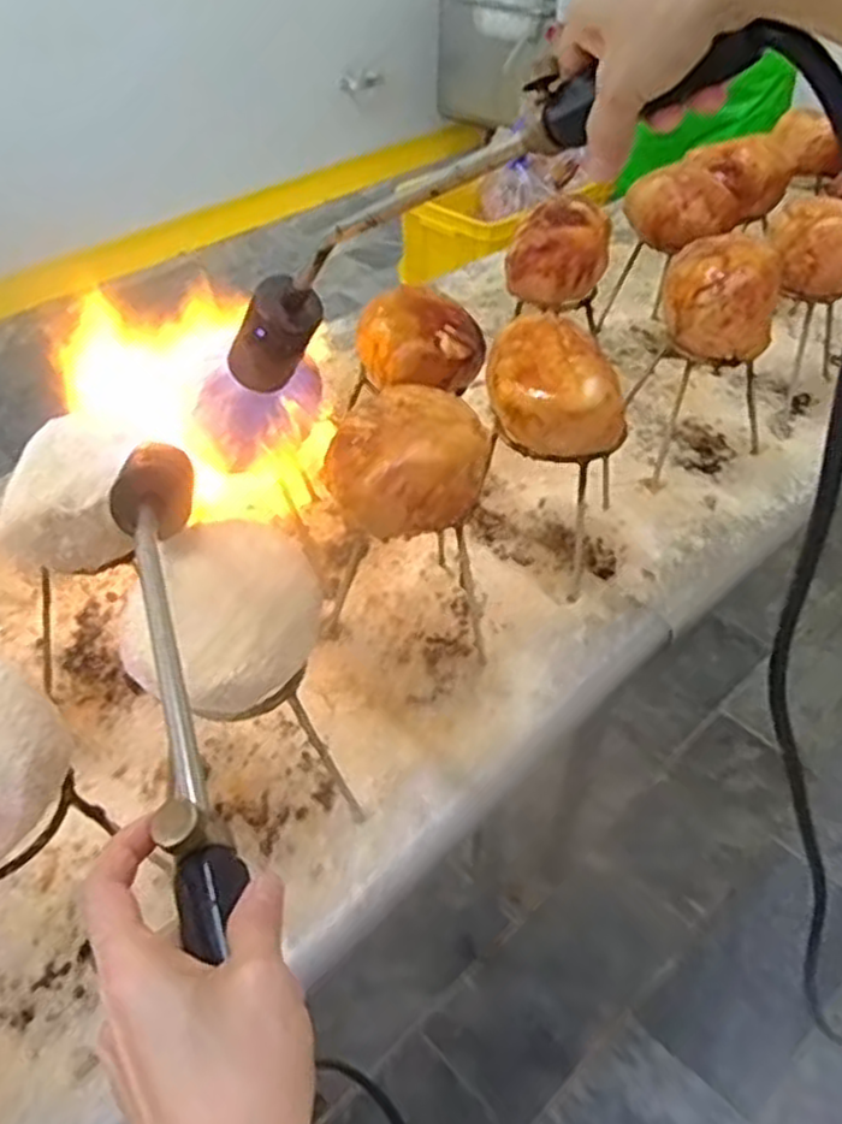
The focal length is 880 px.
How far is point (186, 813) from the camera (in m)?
0.445
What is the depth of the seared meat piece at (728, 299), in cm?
88.3
